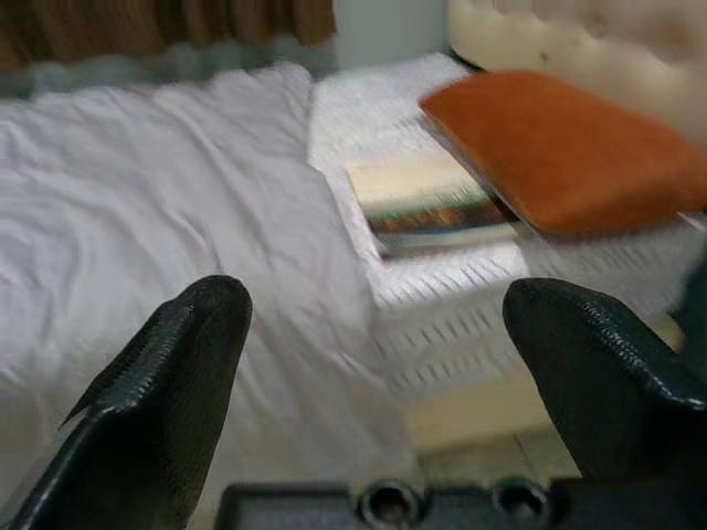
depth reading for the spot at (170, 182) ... 75.9 cm
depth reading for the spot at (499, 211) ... 62.7 cm
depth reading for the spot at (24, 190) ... 78.9 cm
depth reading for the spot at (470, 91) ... 77.9 cm
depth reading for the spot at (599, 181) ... 50.2 cm
